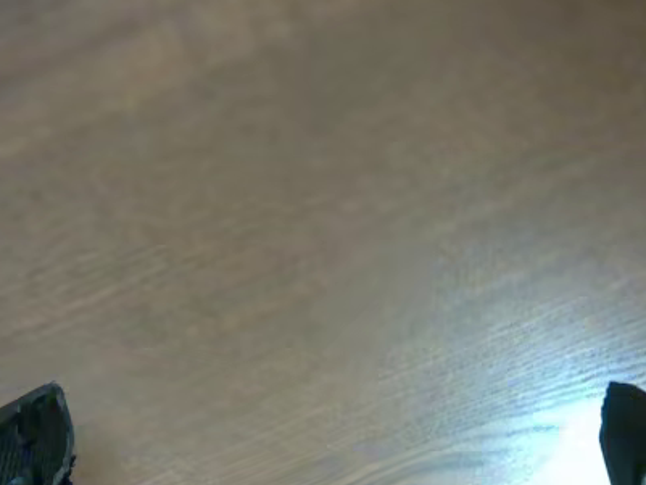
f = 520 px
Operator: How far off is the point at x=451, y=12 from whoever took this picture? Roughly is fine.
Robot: 0.30 m
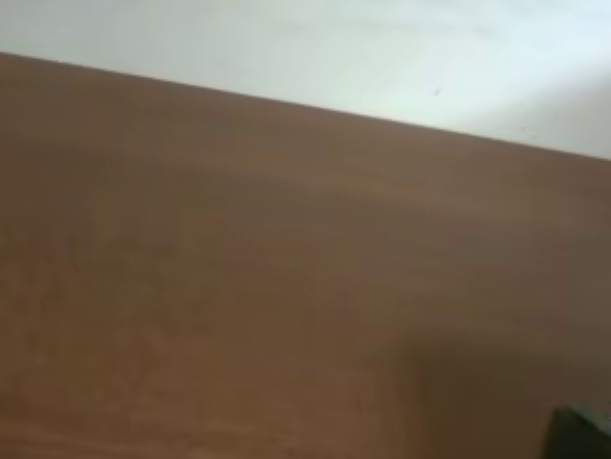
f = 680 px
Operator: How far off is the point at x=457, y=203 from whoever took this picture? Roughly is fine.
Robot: 0.53 m
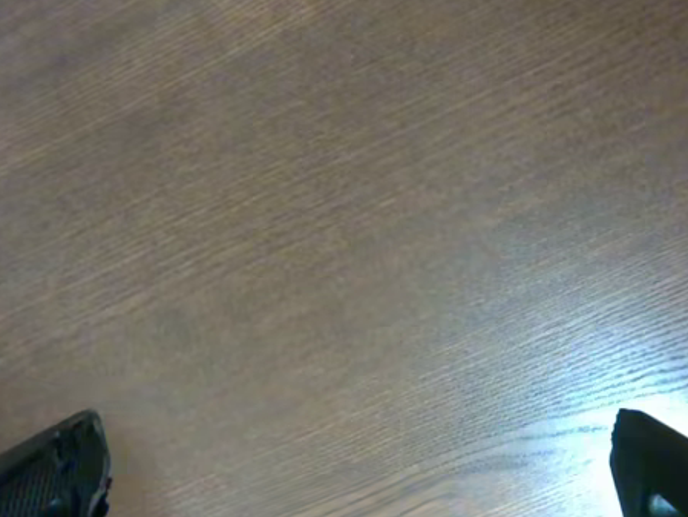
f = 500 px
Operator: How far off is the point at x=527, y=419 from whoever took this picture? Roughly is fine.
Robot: 0.28 m
